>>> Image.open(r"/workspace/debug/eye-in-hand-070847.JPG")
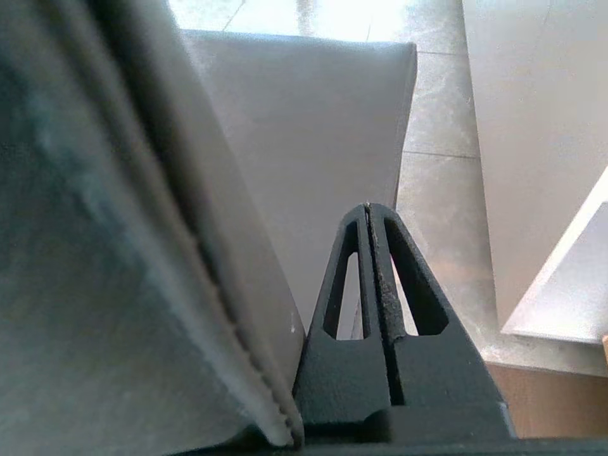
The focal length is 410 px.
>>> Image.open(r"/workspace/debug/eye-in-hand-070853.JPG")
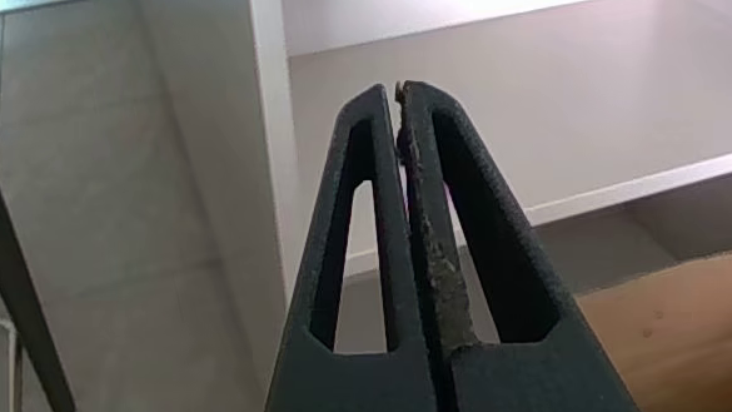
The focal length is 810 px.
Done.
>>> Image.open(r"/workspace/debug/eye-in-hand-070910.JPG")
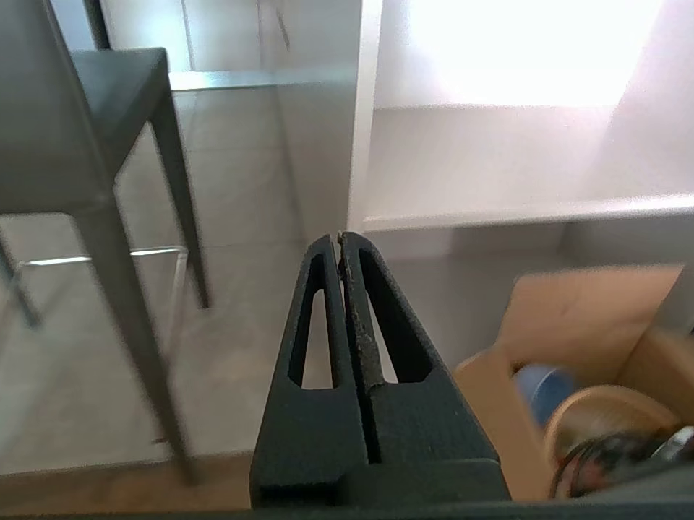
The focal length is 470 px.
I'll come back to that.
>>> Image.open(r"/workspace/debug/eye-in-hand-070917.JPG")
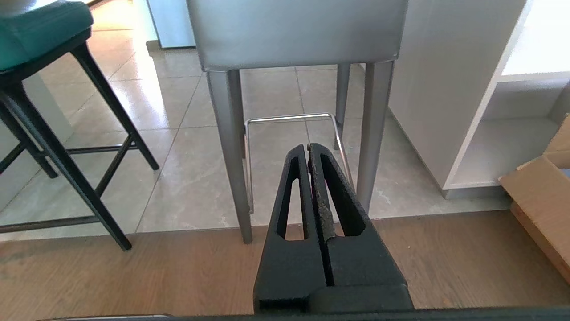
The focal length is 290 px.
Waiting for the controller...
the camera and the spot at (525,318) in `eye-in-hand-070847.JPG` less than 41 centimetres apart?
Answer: No.
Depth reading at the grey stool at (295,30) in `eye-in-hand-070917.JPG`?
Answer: ~50.7 centimetres.
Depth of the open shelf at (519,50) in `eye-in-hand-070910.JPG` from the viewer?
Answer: ~79.9 centimetres.
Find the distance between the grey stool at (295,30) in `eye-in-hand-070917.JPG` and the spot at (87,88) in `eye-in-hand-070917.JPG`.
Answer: ~176.8 centimetres.
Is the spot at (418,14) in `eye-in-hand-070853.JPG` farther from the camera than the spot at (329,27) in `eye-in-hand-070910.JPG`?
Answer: Yes.
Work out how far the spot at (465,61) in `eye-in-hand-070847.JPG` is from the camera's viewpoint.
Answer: ~141.3 centimetres.
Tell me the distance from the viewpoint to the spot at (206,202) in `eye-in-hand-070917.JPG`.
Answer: ~100.3 centimetres.
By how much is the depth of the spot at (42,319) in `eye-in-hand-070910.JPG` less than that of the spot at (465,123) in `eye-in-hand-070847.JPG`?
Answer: 19.5 centimetres.
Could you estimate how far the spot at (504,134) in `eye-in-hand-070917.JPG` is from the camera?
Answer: ~103.0 centimetres.
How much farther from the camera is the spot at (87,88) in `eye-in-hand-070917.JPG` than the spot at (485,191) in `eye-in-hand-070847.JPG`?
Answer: 75.0 centimetres.
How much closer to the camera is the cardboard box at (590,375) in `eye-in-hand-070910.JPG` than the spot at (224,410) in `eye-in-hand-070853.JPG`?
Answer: 23.5 centimetres.
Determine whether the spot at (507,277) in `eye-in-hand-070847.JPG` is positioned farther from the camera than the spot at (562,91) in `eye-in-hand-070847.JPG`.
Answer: Yes.
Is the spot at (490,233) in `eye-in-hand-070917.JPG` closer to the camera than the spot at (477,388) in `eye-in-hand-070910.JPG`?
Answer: No.
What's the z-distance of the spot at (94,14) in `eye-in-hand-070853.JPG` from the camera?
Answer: ~207.6 centimetres.
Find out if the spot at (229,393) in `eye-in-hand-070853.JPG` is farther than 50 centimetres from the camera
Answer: Yes.
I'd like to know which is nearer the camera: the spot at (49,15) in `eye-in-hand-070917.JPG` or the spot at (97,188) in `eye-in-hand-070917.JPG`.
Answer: The spot at (49,15) in `eye-in-hand-070917.JPG`.
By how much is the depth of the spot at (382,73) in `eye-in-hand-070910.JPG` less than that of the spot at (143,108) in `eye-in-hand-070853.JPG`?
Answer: 90.2 centimetres.
